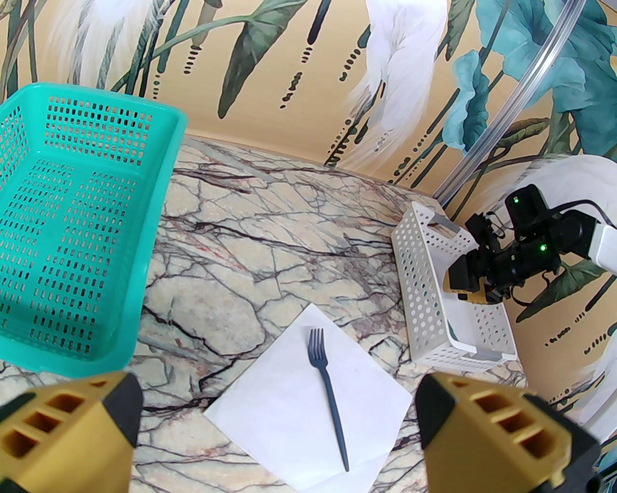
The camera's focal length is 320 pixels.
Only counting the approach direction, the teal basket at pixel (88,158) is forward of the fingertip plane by 0.341 m.
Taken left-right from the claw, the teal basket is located 0.250 m left.
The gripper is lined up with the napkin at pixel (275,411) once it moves 0.005 m right and 0.207 m down.
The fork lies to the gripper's right.
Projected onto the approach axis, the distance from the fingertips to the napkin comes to 0.117 m.
